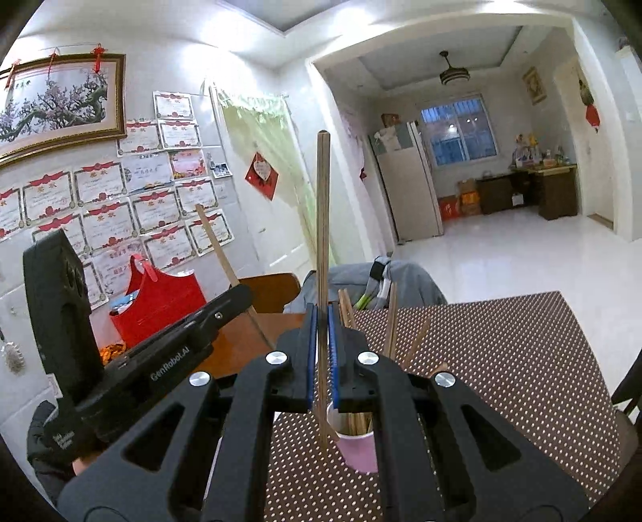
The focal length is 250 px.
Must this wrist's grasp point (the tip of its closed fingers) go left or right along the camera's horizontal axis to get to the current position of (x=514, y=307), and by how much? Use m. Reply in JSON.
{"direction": "right", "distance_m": 0.434}

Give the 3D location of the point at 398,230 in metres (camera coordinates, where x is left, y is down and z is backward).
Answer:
(-1.156, -0.291, -3.607)

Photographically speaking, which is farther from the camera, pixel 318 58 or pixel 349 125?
pixel 349 125

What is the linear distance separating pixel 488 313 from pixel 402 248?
2.98m

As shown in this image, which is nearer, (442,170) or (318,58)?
(318,58)

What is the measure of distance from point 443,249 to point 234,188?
2.43m

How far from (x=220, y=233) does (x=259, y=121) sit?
103.5cm

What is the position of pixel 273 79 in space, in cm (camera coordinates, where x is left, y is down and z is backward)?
(48.3, -172.8, -206.7)

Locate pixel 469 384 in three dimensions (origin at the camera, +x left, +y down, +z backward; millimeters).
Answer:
(-240, 217, -310)

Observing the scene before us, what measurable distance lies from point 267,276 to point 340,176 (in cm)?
147.7

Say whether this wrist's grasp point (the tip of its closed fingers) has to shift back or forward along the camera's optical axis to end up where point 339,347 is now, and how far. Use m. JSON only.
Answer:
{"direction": "back", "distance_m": 0.025}

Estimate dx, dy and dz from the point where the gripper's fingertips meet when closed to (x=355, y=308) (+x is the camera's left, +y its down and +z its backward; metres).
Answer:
(-0.106, 0.146, -0.637)

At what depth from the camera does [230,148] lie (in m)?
1.50

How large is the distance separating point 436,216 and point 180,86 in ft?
11.04

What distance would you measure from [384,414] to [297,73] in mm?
2706

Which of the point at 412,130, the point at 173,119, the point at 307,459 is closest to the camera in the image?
the point at 307,459

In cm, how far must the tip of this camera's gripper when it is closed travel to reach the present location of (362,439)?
17.8

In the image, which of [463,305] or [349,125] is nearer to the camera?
[463,305]

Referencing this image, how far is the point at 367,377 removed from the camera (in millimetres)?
86

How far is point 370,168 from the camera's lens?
308.2cm

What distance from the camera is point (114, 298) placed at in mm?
749

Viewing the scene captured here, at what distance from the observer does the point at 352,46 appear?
175.8 cm

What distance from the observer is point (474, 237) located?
279.6 centimetres

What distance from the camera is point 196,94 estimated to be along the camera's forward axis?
125.1 cm

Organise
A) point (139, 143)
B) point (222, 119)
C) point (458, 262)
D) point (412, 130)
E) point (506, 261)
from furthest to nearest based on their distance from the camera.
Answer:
point (412, 130) → point (458, 262) → point (506, 261) → point (222, 119) → point (139, 143)

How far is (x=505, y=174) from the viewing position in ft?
10.26

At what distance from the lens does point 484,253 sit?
2.25m
